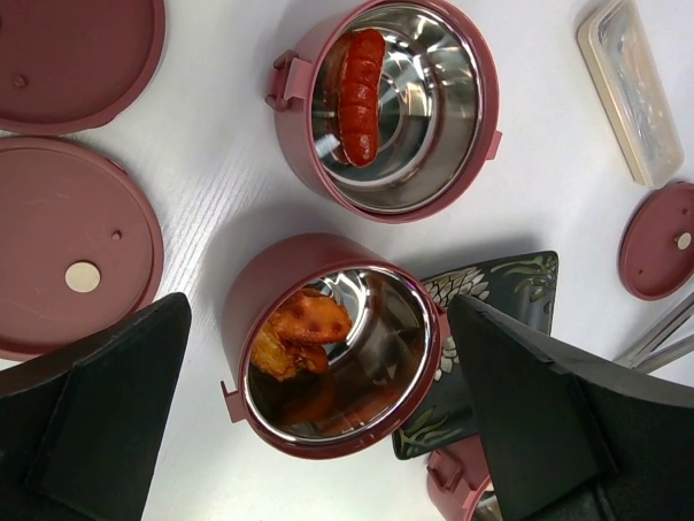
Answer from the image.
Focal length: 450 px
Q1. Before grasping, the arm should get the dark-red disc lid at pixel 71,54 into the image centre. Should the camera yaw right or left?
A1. Left.

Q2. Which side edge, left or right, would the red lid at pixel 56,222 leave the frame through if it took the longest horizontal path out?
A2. Right.

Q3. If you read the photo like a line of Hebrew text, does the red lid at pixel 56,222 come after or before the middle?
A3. After.

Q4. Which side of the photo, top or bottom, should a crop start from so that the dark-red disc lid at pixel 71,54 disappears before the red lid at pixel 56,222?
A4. Top.

